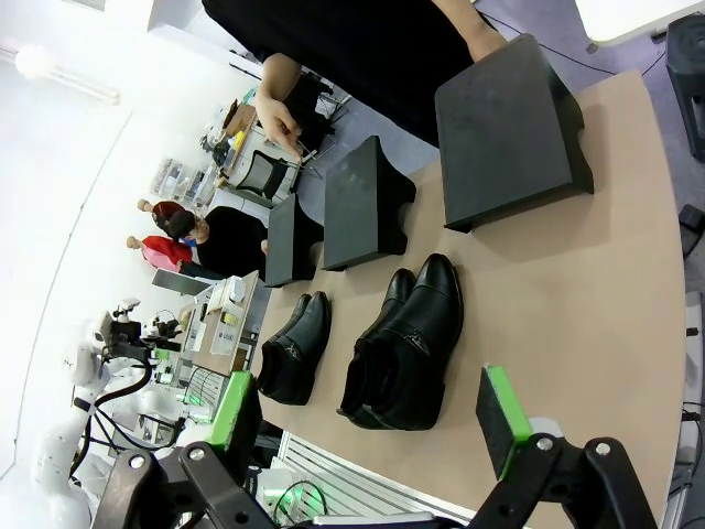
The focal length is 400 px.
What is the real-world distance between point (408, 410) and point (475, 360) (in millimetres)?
113

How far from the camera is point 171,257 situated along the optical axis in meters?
5.089

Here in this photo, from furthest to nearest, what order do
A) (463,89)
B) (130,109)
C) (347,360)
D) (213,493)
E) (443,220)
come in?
(130,109) > (347,360) > (443,220) > (463,89) > (213,493)

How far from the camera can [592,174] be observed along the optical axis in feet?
1.453

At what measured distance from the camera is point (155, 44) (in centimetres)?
417.0

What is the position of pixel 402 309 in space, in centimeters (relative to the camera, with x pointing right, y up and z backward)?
(7.1, -5.4, -58.1)

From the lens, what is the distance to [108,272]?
4.731 meters

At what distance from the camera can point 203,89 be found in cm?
508.4

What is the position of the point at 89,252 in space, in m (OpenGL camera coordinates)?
(-3.614, 0.270, -4.588)

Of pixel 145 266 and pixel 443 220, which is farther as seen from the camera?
pixel 145 266

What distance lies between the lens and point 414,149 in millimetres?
2595

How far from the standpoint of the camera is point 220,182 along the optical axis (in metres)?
4.841

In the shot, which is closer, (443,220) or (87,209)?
(443,220)

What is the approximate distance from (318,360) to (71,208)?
17.701 ft

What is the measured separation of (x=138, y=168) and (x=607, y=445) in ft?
21.177

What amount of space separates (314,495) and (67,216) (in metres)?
5.377

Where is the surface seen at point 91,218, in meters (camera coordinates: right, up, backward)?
(-3.682, 0.757, -4.695)

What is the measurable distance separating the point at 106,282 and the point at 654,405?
5721 mm

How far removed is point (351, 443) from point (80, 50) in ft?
19.776

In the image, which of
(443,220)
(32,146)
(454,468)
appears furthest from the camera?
(32,146)

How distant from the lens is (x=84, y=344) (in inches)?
31.70

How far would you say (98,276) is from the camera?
4.621m

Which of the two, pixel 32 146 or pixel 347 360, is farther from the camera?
pixel 32 146
